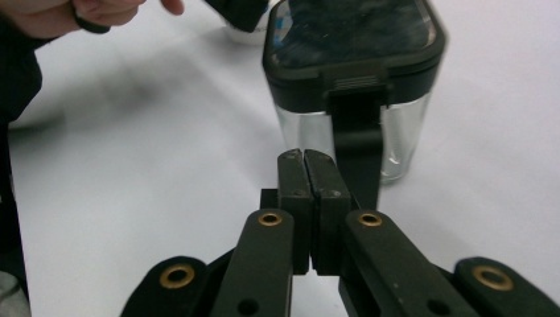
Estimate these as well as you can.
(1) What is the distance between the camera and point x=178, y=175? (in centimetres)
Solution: 21.0 cm.
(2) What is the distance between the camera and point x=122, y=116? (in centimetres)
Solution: 26.7 cm.
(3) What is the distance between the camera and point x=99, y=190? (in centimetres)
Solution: 21.7 cm.
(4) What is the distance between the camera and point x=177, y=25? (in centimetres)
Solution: 35.7 cm.
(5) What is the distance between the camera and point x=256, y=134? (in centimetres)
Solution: 21.8 cm.
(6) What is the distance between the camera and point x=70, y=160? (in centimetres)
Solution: 24.5 cm.
